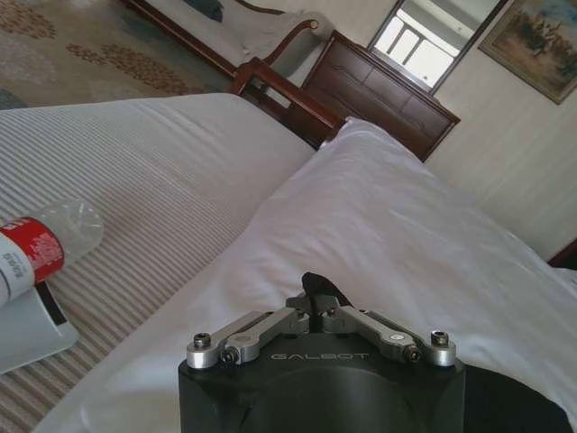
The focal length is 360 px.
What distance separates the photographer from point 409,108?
2697 millimetres

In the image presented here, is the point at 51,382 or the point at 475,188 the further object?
the point at 475,188

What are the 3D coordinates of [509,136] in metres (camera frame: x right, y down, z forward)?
(1.858, -0.726, 2.999)

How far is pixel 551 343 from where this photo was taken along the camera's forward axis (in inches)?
22.71

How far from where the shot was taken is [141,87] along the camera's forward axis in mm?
2085

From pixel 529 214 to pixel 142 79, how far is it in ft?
10.829

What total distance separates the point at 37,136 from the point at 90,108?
0.182 meters

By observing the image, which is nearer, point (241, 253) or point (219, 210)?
point (241, 253)

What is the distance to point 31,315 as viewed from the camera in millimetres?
332

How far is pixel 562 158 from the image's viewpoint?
2.956 meters

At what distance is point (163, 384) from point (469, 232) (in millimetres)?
822

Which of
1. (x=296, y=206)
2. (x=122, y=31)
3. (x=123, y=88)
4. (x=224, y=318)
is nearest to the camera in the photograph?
(x=224, y=318)

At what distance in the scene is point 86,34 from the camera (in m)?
2.212

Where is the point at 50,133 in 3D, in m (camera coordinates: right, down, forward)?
(-0.390, -0.144, 0.573)

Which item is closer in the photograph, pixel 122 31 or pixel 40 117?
pixel 40 117

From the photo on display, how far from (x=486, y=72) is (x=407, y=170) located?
2.421m

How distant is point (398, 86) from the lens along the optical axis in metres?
2.663

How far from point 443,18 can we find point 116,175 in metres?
3.081

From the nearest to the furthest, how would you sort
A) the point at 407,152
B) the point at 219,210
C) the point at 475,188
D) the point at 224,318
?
the point at 224,318
the point at 219,210
the point at 407,152
the point at 475,188

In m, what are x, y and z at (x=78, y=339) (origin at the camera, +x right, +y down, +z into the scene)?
(-0.207, 0.115, 0.347)

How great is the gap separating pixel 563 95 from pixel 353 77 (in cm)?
167.8

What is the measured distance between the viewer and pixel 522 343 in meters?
0.496

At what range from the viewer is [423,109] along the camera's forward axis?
2.675m
